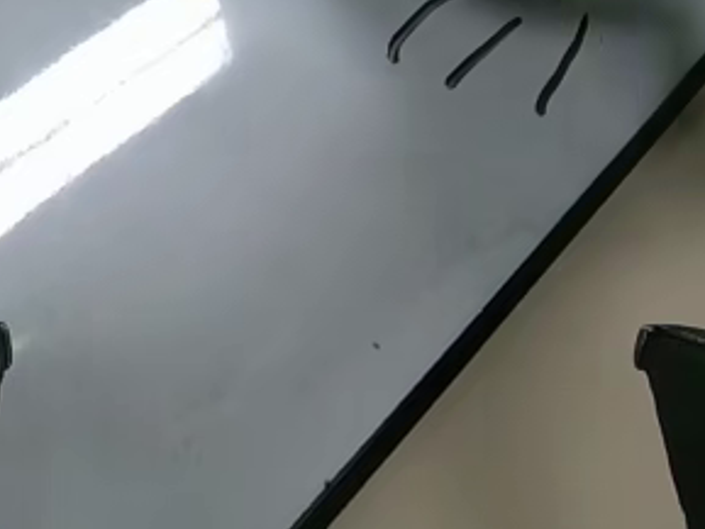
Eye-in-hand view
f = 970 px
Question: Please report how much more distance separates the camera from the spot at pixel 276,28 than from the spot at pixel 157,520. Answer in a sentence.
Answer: That's about 0.034 m.

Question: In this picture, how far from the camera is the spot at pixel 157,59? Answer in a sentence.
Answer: Its depth is about 0.160 m.

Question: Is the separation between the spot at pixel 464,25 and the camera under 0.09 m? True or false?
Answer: False

